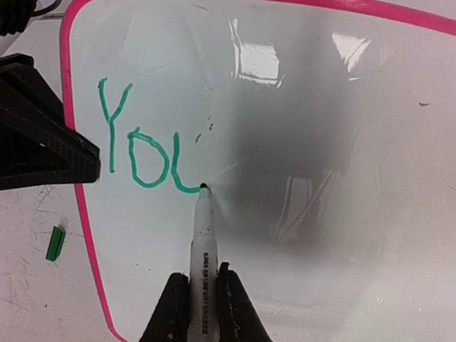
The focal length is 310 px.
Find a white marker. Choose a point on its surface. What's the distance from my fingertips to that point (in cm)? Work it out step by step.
Where the fingertips would meet: at (208, 284), depth ≈ 9.4 cm
White marker: at (203, 241), depth ≈ 10.7 cm
Ahead = object depth − fingertip depth = 10.7 − 9.4 = 1.3 cm
Right of the fingertips ≈ -0.2 cm
Down from the fingertips ≈ -1.1 cm
Total distance = √(ahead² + right² + down²) = √(1.3² + (-0.2)² + (-1.1)²) = 1.7 cm
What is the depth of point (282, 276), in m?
0.145
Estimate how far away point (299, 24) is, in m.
0.100
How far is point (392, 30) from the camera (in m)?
0.091
